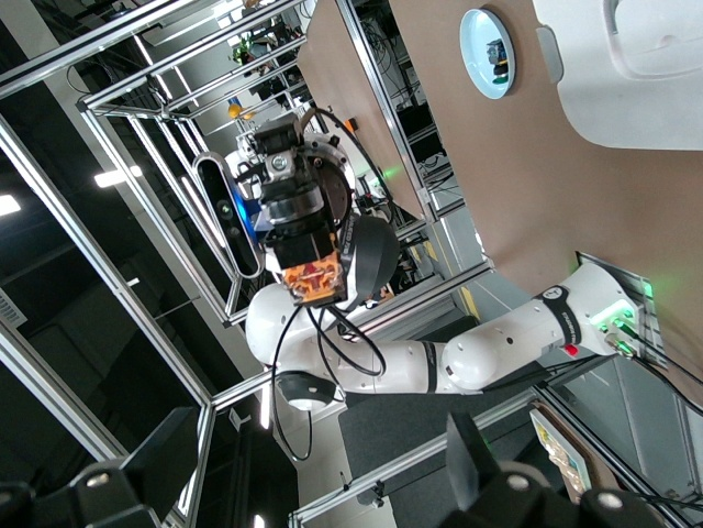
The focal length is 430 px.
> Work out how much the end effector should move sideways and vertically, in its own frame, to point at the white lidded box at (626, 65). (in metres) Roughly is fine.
In the gripper's frame, pointing the fingers straight at the white lidded box at (626, 65) calls for a shift of 0.28 metres right and 0.22 metres up.
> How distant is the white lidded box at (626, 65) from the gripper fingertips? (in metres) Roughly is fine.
0.44 metres in a straight line.
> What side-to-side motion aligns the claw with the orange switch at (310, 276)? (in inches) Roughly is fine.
Roughly 1 inch left for the orange switch at (310, 276).
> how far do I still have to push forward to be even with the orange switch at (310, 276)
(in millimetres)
It's 246 millimetres.
